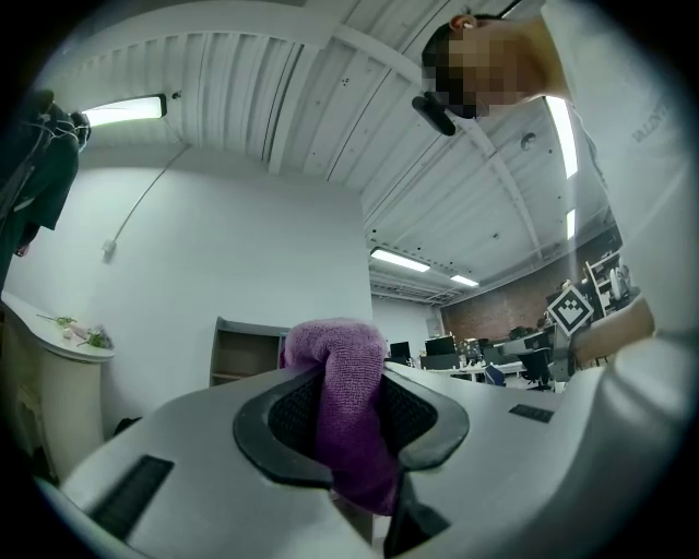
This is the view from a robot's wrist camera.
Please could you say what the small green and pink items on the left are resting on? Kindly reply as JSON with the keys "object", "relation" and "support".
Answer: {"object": "small green and pink items", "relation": "on", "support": "pale curved-edged surface"}
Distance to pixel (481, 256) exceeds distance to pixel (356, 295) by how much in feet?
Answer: 6.1 feet
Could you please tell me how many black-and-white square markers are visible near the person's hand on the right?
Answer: There is one black-and-white square marker near the person's hand.
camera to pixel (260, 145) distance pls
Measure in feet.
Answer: 4.1 feet
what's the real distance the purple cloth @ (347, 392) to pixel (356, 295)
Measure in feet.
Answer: 3.8 feet
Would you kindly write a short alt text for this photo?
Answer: A fisheye view from a gripper holding a purple cloth in a room with white walls and a ribbed ceiling, with people at both sides.
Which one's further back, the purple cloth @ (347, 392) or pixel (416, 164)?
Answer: pixel (416, 164)
